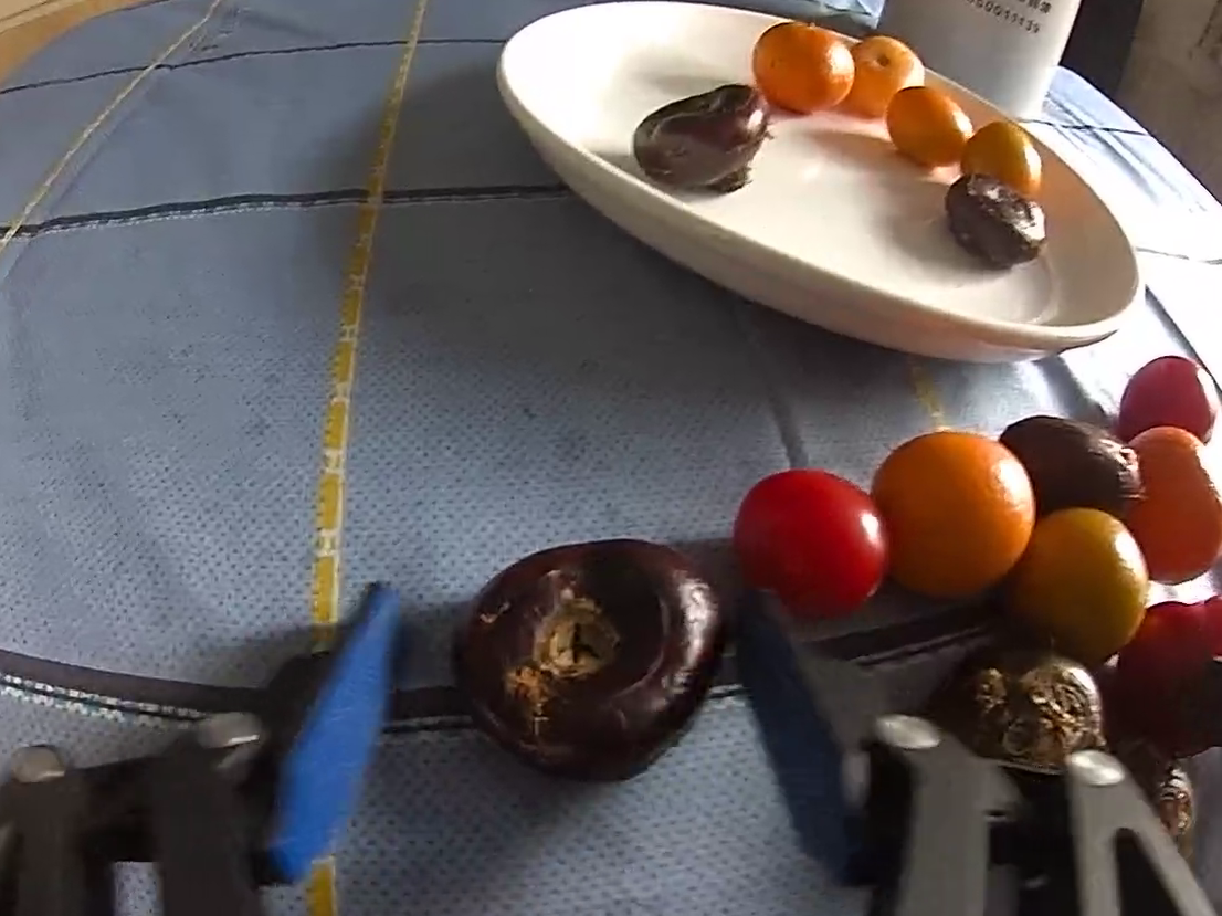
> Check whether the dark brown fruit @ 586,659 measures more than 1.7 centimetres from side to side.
Yep
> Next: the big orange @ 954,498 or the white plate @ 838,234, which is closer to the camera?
The big orange
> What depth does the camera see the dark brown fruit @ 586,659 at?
~10.1 centimetres
